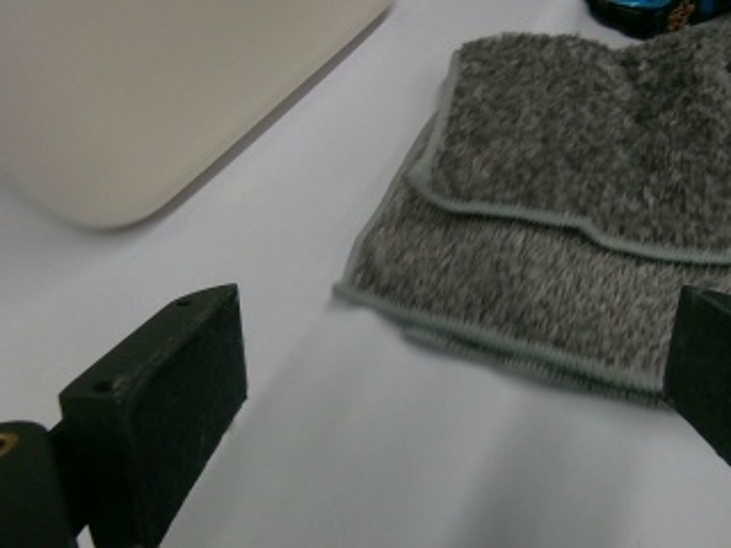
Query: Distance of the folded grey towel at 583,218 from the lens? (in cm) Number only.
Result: 18.4
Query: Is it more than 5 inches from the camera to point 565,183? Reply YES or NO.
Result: YES
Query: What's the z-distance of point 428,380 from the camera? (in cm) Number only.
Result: 18.2
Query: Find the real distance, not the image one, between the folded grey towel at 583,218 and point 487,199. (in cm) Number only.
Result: 3.7
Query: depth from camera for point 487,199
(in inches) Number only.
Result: 7.5
